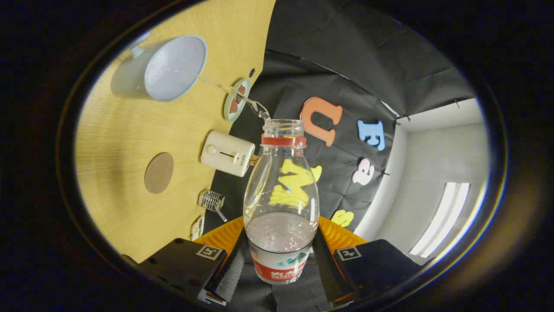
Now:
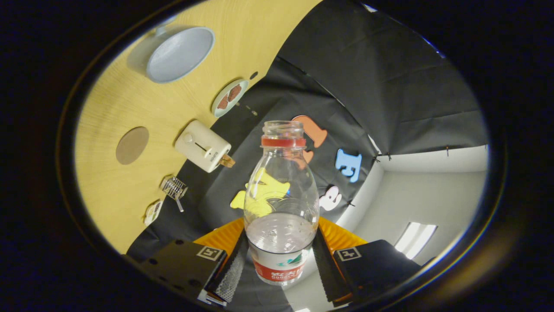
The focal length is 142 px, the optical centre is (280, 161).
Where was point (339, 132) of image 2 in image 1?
[352, 104]
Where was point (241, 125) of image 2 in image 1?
[258, 122]
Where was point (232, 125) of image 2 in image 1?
[249, 125]
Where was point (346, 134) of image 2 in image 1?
[360, 105]
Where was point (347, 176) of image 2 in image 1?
[374, 145]
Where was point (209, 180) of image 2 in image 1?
[244, 184]
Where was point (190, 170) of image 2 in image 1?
[222, 179]
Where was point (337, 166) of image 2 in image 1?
[362, 138]
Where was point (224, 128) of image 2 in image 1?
[243, 130]
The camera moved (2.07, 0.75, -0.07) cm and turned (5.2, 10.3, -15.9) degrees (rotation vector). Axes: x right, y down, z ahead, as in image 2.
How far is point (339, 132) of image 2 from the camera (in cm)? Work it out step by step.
Match in image 1: (352, 104)
Lens distortion: too large to triangulate
Depth by eye ≈ 106.3 cm
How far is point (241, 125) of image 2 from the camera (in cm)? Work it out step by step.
Match in image 1: (258, 122)
Lens distortion: too large to triangulate
Depth by eye ≈ 77.5 cm
